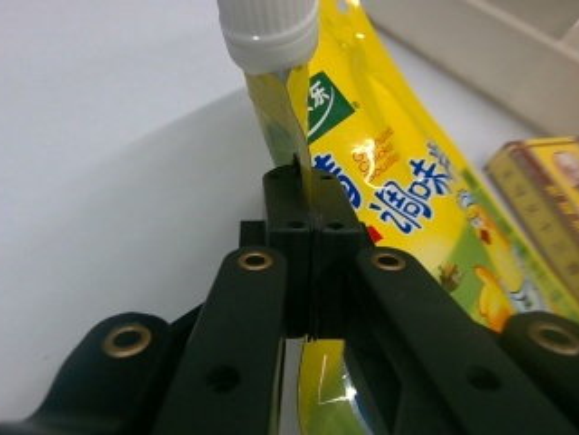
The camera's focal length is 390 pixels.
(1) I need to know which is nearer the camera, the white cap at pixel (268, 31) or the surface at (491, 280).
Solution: the white cap at pixel (268, 31)
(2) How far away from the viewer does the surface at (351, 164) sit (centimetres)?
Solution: 14.1 centimetres
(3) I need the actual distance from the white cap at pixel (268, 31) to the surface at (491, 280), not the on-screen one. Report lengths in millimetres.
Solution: 106 millimetres
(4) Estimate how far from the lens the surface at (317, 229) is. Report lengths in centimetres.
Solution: 8.8 centimetres
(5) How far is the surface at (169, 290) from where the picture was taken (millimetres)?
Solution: 155 millimetres
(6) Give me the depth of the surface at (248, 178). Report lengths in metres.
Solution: 0.196 metres
